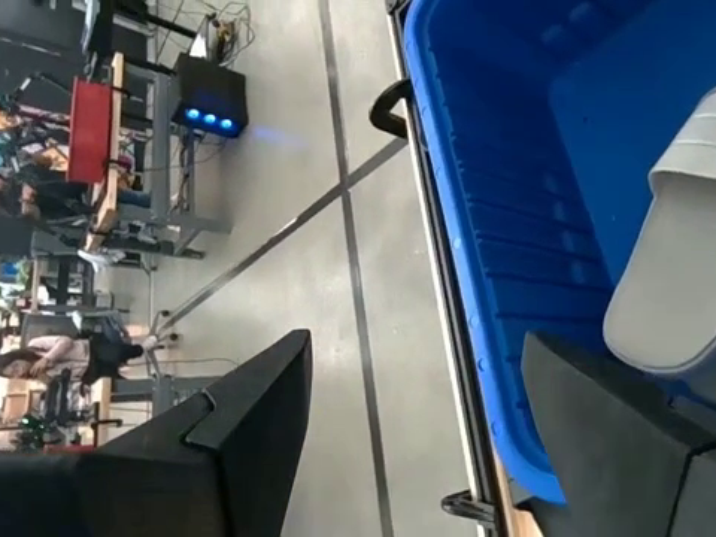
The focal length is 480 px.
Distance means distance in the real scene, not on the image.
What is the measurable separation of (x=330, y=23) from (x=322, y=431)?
2.313m

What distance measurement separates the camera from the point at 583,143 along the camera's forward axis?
1.648ft

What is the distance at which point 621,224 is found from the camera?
46.0 cm

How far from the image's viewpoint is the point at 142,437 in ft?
0.203

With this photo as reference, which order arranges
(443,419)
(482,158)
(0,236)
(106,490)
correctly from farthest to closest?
(0,236) > (443,419) > (482,158) > (106,490)

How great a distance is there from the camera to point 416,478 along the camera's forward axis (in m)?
1.900

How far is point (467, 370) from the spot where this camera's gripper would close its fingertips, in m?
0.513

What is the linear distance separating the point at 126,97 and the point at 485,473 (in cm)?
376.2

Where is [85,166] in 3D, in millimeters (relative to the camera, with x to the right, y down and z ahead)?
(-1721, -648, 3147)

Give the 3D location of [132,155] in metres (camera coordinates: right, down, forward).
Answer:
(-1.649, -0.825, 3.625)

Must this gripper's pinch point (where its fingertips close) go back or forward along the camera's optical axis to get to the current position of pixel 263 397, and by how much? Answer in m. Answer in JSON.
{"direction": "back", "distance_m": 0.036}

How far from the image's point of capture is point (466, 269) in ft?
1.188

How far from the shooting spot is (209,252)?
4.024 m

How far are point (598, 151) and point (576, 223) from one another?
8.9 centimetres

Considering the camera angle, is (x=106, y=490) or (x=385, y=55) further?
(x=385, y=55)

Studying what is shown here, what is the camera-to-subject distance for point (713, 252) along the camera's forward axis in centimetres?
31.9

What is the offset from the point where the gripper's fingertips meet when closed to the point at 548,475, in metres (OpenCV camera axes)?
(0.105, 0.111, 0.190)

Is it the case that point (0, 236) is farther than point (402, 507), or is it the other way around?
point (0, 236)

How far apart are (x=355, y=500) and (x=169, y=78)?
319.3 centimetres

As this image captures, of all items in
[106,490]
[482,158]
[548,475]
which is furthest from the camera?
[482,158]

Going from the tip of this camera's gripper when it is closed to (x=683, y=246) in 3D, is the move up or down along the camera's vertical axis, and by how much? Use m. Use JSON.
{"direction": "up", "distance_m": 0.036}

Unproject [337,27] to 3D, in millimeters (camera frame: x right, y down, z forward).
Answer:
(-111, -1388, 2796)

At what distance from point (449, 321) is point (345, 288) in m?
1.825

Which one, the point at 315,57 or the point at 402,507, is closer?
the point at 402,507

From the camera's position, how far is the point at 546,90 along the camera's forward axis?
1.765 feet

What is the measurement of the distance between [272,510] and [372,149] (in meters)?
2.399

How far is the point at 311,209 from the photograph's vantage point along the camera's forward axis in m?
2.796
